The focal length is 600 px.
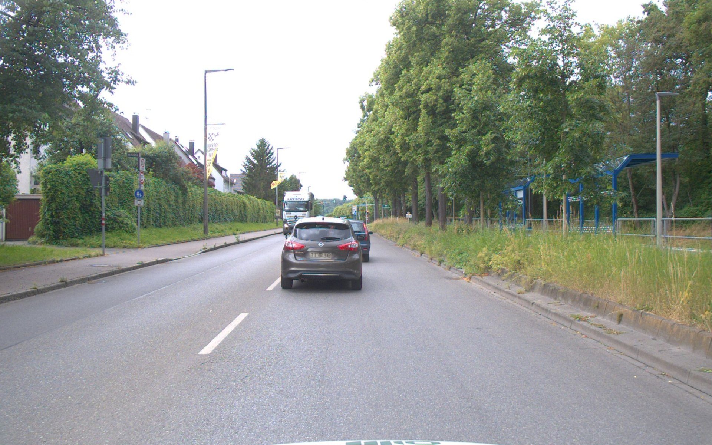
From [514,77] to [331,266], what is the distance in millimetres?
6721

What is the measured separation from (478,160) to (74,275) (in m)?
14.4

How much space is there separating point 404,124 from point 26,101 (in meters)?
21.2

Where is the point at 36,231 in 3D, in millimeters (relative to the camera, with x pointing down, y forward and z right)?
(565, 28442, -15451)

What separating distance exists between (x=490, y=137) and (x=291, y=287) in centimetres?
1212

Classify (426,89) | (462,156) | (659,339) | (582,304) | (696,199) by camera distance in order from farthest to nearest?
(696,199), (426,89), (462,156), (582,304), (659,339)

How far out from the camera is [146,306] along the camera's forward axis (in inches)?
422

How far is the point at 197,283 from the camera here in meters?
14.5

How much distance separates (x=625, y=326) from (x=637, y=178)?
37.8 metres

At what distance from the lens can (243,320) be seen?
9027 mm

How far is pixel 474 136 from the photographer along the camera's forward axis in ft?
75.8

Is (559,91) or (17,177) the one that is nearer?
(559,91)

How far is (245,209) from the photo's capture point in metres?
66.8

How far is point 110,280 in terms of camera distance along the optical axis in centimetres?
1565

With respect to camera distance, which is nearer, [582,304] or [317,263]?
[582,304]

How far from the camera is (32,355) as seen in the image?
691cm

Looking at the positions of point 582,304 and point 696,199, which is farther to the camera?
point 696,199

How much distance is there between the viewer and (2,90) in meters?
15.1

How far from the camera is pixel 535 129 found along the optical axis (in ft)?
49.1

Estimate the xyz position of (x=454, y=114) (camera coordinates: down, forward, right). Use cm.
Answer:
(-476, 2872, 446)

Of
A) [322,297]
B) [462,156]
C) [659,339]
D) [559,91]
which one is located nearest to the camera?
[659,339]

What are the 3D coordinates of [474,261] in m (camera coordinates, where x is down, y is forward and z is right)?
(1.14, 16.69, 3.14)

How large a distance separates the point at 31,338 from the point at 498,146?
1832cm
